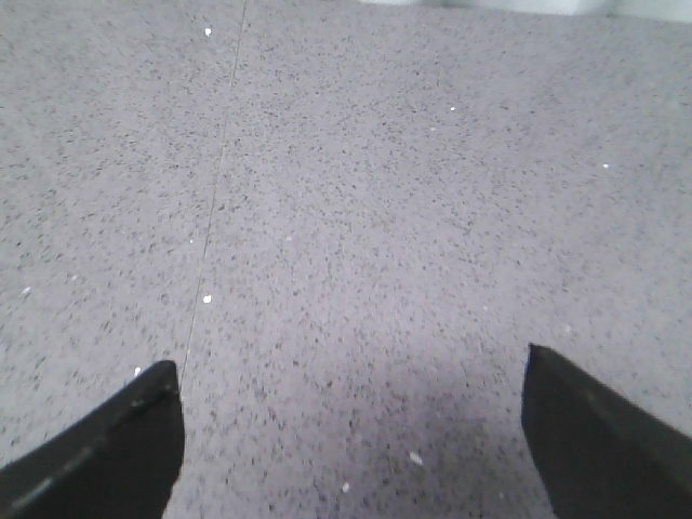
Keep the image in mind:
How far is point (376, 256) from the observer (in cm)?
33.3

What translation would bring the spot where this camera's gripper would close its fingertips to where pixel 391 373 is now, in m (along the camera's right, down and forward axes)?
(0.024, 0.038, 0.179)

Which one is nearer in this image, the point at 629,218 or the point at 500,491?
the point at 500,491

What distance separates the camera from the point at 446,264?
333 mm

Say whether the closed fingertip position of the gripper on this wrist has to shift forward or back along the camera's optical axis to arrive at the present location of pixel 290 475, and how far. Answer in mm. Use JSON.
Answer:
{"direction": "forward", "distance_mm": 149}

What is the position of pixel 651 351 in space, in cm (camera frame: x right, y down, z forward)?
(18.0, 6.1, 31.3)

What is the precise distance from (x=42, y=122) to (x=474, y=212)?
0.30 m

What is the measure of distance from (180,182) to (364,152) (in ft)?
0.42

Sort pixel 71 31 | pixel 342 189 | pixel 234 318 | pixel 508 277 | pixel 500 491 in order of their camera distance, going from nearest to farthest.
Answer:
1. pixel 500 491
2. pixel 234 318
3. pixel 508 277
4. pixel 342 189
5. pixel 71 31

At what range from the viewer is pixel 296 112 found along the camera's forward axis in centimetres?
38.9

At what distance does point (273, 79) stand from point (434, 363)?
9.54 inches

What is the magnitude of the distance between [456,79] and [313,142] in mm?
131

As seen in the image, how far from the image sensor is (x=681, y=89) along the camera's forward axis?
431mm

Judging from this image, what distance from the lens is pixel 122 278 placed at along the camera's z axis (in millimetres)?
313

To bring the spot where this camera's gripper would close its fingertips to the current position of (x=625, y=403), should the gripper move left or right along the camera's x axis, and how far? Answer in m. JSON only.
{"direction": "right", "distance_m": 0.044}

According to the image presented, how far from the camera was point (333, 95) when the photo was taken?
1.314 feet

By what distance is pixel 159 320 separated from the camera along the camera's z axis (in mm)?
301

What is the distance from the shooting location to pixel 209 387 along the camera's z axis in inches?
11.20

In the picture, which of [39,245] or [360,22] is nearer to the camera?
[39,245]

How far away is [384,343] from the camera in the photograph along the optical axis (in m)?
0.30

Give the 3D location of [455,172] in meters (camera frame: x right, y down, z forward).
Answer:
(0.079, -0.052, 0.371)

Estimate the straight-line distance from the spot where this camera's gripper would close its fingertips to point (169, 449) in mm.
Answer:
39

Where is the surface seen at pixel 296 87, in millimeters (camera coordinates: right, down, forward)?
(-34, -121, 402)

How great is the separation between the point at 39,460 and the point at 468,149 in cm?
34.9

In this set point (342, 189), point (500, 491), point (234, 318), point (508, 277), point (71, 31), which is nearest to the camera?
point (500, 491)

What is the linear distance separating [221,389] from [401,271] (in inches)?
4.95
